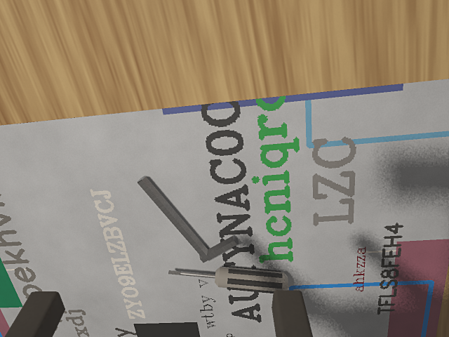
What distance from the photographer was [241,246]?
10.23 inches

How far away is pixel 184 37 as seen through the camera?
20.3 centimetres

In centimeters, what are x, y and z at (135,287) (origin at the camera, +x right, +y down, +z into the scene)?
(-7.7, 10.3, 28.5)

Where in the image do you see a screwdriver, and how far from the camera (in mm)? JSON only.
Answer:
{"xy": [245, 278], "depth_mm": 254}

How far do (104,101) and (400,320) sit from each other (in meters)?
0.293

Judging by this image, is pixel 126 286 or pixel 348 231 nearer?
pixel 348 231

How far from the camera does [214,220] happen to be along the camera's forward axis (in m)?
0.252

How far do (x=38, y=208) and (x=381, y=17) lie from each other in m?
0.276

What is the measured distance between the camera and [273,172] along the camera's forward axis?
233 millimetres

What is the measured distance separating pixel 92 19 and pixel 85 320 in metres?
0.258

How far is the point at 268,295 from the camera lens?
277 mm

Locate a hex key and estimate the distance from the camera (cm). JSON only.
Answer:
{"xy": [183, 226], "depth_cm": 24.8}

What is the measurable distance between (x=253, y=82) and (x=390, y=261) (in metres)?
0.174

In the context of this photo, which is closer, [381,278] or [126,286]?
[381,278]

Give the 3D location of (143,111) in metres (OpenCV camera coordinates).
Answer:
(-0.055, -0.038, 0.223)

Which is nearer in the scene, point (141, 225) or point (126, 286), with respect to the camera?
point (141, 225)

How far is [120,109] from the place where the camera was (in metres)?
0.224

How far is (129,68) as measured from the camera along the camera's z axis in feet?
0.697

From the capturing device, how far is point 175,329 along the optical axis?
301 millimetres
